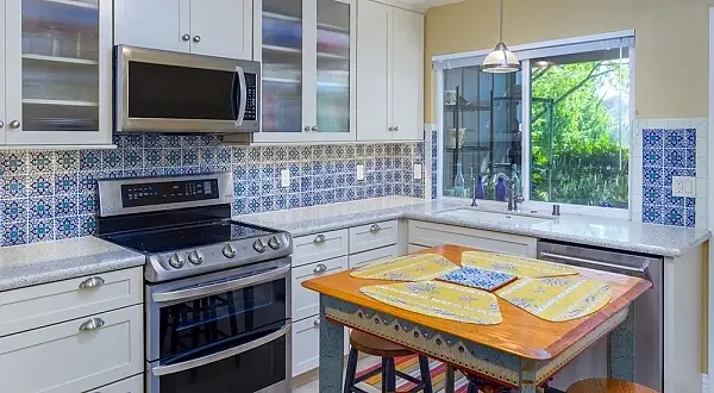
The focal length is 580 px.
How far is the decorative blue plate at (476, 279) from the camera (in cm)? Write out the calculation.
Endpoints: (436, 278), (516, 277)
Actual size ≈ 30.8 cm
Size in the image = √((516 - 436)² + (278 - 277)²) = 80 px
Distance = focal length × actual size / size in the image = 580 × 30.8 / 80 = 223.3 cm
